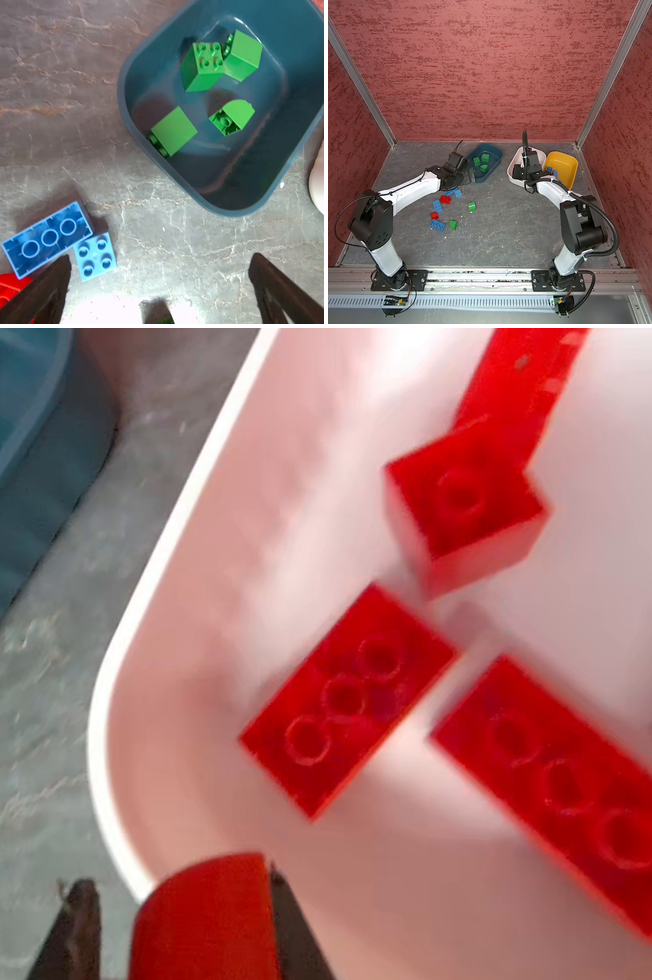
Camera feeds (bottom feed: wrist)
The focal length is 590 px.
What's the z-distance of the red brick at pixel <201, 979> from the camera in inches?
2.7
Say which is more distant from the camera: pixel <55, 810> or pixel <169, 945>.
pixel <55, 810>
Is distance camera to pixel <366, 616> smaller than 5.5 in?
No
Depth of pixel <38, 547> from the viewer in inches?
8.5
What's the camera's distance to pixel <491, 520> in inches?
6.8
